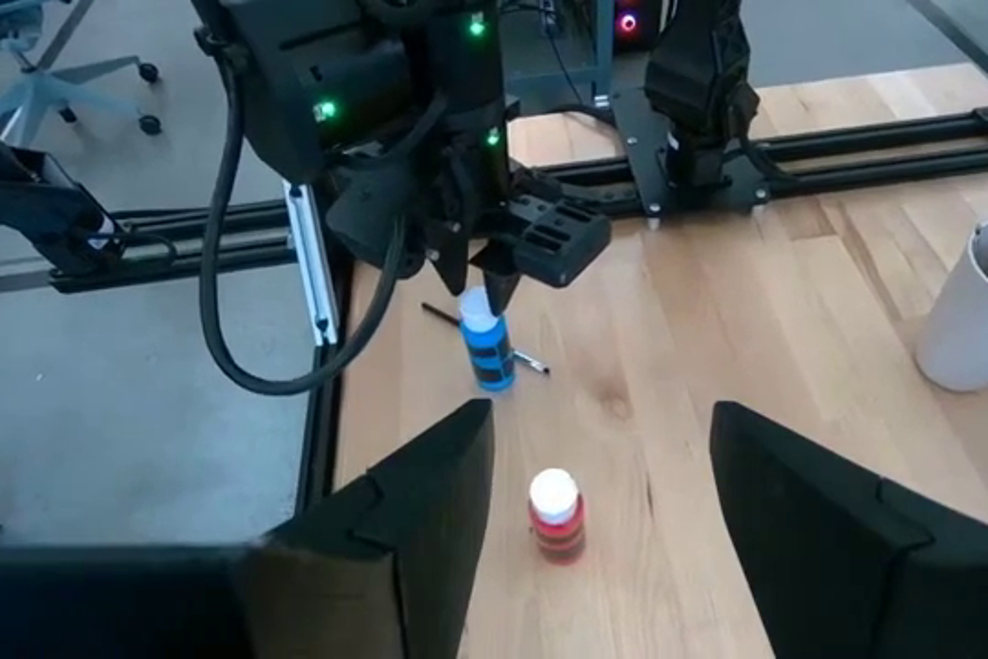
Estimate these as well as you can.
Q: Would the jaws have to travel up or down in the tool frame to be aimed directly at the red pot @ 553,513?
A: The gripper should go down.
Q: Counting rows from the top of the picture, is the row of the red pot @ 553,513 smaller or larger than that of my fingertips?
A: The row number is larger for the red pot @ 553,513.
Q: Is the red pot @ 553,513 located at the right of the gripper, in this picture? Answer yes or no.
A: No.
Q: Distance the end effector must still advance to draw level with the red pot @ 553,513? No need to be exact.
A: The red pot @ 553,513 is 18 cm ahead.
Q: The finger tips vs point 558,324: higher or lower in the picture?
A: The finger tips are lower in the picture.
